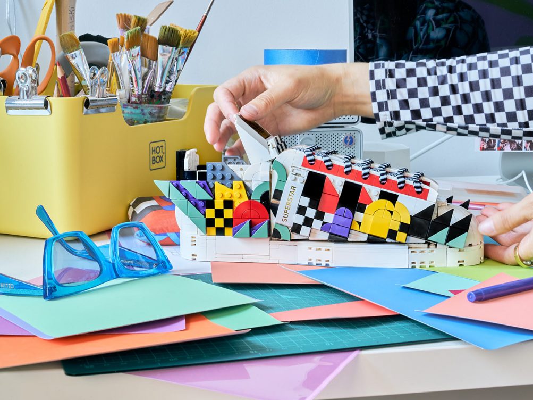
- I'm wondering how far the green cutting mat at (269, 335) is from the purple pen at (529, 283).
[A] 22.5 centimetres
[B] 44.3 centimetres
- A
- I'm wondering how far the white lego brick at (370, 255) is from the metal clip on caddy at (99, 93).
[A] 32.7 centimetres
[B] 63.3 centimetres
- A
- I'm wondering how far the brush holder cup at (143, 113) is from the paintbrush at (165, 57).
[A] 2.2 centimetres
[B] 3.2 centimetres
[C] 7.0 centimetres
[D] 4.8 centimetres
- C
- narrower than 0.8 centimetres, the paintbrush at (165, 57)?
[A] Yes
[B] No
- B
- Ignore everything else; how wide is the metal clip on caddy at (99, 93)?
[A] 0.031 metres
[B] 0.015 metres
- A
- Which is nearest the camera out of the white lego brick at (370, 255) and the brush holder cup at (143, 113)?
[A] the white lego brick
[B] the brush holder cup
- A
